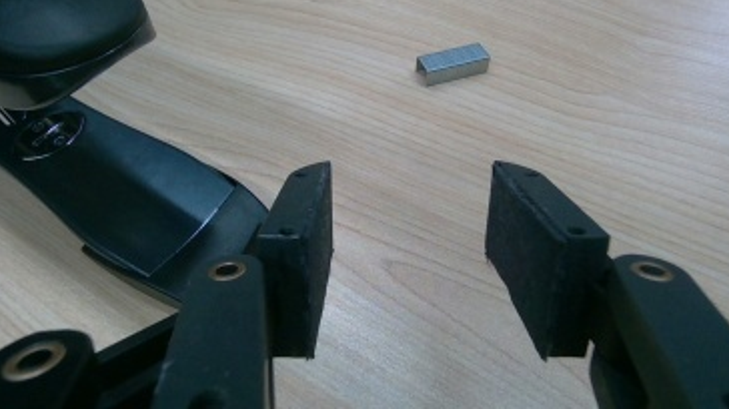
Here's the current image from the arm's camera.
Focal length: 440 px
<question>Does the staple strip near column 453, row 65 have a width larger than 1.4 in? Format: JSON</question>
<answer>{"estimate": false}</answer>
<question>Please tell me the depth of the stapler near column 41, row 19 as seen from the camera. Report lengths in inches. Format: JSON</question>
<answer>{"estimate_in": 3.2}</answer>
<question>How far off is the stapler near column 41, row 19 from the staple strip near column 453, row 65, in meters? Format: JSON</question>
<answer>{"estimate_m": 0.168}</answer>
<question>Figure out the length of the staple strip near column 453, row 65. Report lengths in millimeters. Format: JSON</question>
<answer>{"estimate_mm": 36}</answer>
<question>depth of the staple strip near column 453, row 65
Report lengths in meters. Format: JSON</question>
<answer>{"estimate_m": 0.212}</answer>
